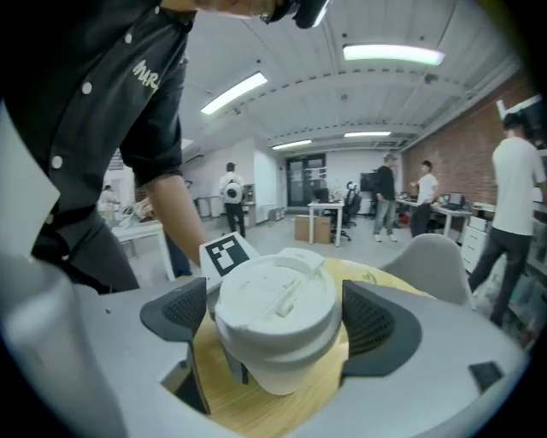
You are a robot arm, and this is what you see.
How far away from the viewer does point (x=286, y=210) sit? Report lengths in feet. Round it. roughly 20 feet
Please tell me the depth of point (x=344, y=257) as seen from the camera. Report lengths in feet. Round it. roughly 6 feet
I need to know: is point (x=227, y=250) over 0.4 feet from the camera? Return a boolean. true
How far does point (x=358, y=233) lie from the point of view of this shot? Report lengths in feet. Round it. roughly 9 feet
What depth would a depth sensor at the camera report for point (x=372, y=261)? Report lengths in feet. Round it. roughly 5 feet
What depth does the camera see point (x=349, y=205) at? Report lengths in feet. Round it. roughly 8 feet
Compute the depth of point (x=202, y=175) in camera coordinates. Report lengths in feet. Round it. roughly 16 feet
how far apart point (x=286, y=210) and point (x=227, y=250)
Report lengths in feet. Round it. roughly 20 feet
